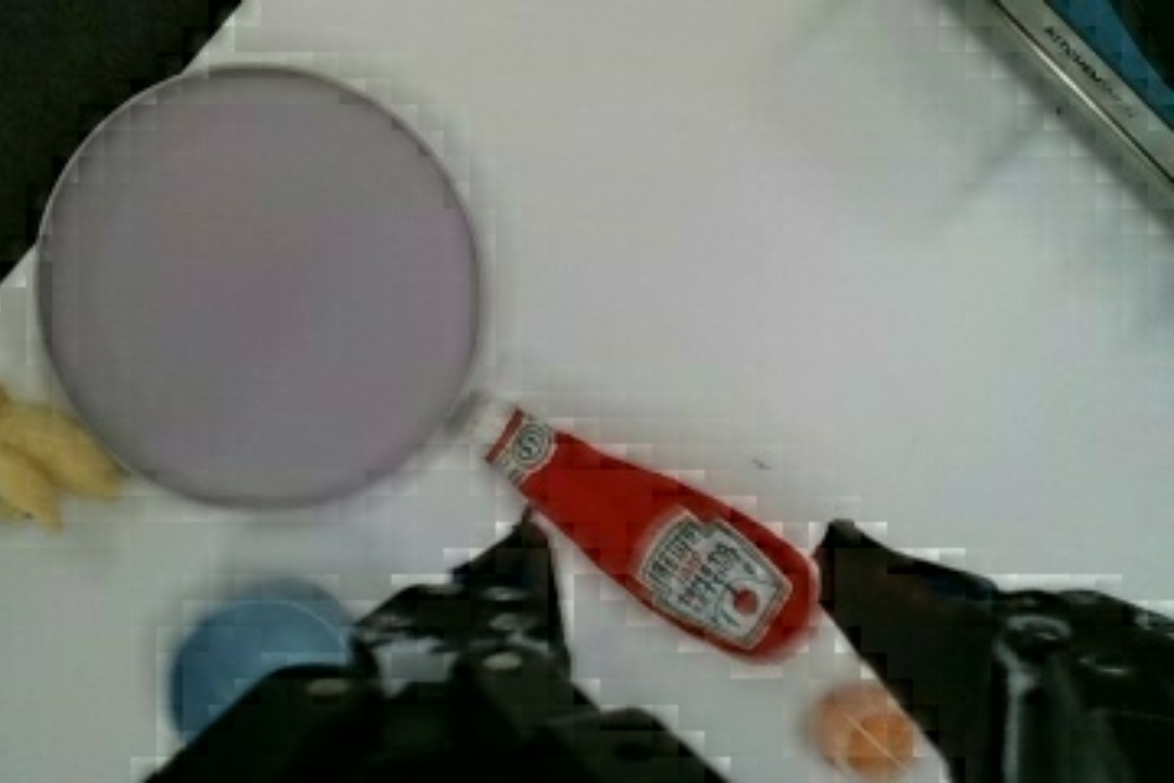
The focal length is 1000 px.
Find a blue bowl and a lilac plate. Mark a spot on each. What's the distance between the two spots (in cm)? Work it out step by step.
Blue bowl: at (249, 650), depth: about 54.8 cm
Lilac plate: at (259, 282), depth: about 56.1 cm
Difference across the image: about 20.2 cm
Depth difference = 56.1 - 54.8 = 1.3 cm
Total distance = sqrt(difference across the image^2 + depth difference^2) = sqrt(20.2^2 + 1.3^2) = 20.2 cm
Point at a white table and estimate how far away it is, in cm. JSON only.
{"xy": [803, 246], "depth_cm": 59.0}
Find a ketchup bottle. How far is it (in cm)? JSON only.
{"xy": [657, 546], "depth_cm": 51.9}
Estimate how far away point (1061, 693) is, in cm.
11.4
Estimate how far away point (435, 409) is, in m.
0.566
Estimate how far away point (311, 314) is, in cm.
56.3
